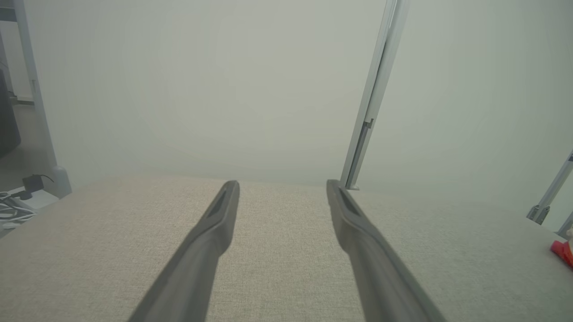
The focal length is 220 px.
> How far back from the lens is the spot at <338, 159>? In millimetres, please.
787 mm
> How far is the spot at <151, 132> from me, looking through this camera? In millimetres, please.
668 mm
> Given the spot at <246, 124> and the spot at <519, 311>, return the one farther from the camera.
the spot at <246, 124>
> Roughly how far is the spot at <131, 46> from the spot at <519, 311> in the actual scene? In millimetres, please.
934 mm
